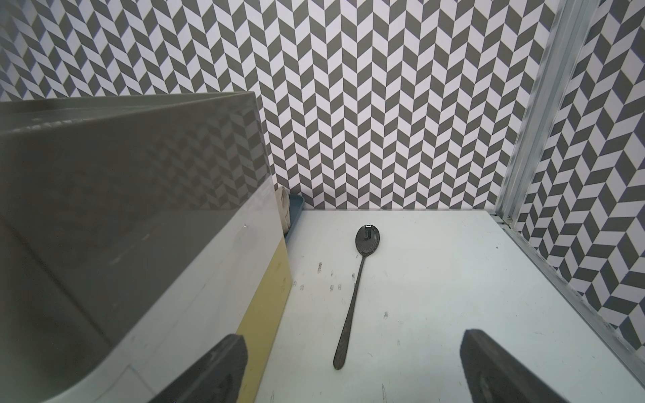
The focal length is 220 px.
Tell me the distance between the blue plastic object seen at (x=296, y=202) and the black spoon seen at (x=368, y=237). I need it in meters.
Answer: 0.215m.
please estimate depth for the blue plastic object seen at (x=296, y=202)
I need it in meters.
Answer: 0.549m.
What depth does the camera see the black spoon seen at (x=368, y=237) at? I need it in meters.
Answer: 0.417m.
